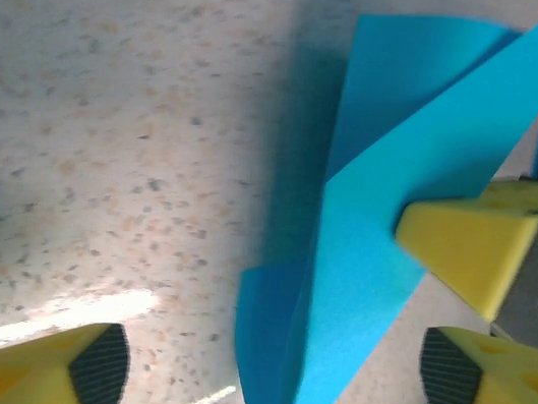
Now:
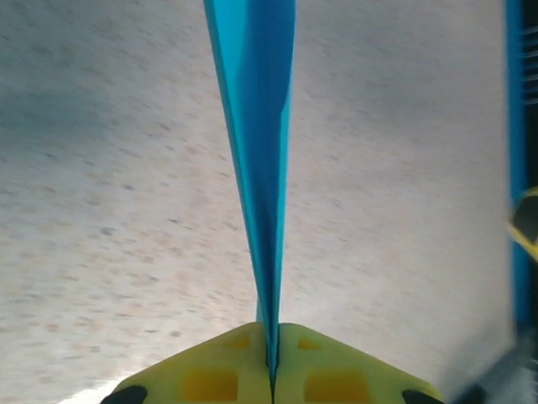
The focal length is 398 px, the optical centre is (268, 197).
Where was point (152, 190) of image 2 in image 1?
[224, 133]
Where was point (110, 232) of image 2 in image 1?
[159, 186]
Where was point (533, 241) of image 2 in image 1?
moved
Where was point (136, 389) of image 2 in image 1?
on the gripper
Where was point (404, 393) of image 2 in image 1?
on the gripper
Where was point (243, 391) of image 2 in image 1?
on the gripper
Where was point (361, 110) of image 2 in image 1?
hidden
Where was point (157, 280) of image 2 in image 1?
[205, 264]
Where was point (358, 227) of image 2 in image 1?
hidden
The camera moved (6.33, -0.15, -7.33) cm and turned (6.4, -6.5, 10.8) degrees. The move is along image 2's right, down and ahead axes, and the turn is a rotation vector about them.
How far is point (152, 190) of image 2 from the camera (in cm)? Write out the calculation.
Match in image 1: (224, 133)
Lens distortion: small
Without the rotation = (224, 133) rotated by (-6.4, 6.5, -10.8) degrees = (262, 183)
Shift in x = 262 − 152 = 110 px
Pixels from centre = 262 − 268 = -6 px
Depth = (focal length × move right − pixels from centre × move ahead) ÷ shift = (398 × 6.33 − (-6) × (-7.33)) ÷ 110 = (2519.34 − 43.98) ÷ 110 = 2475.36 ÷ 110 = 22.5 cm
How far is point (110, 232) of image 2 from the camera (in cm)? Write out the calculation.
Match in image 1: (159, 186)
Lens distortion: small
Without the rotation = (159, 186) rotated by (-6.4, 6.5, -10.8) degrees = (210, 246)
Shift in x = 210 − 110 = 100 px
Pixels from centre = 210 − 268 = -58 px
Depth = (focal length × move right − pixels from centre × move ahead) ÷ shift = (398 × 6.33 − (-58) × (-7.33)) ÷ 100 = (2519.34 − 425.14) ÷ 100 = 2094.2 ÷ 100 = 20.9 cm
